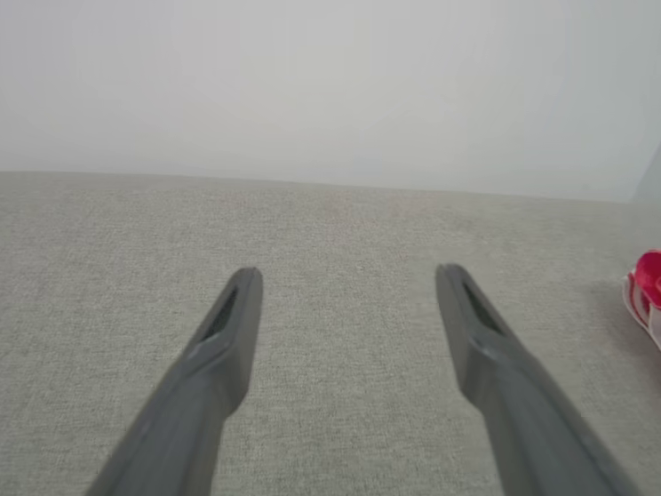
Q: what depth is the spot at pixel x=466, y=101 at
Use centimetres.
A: 62.1 centimetres from the camera.
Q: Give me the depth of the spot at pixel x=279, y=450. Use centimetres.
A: Estimated at 21.0 centimetres.
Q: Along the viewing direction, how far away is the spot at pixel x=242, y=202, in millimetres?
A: Maybe 405 millimetres.
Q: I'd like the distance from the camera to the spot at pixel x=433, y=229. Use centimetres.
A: Roughly 38.8 centimetres from the viewpoint.
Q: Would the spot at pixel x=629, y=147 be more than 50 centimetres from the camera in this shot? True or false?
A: true
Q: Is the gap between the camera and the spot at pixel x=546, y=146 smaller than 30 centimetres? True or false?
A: false
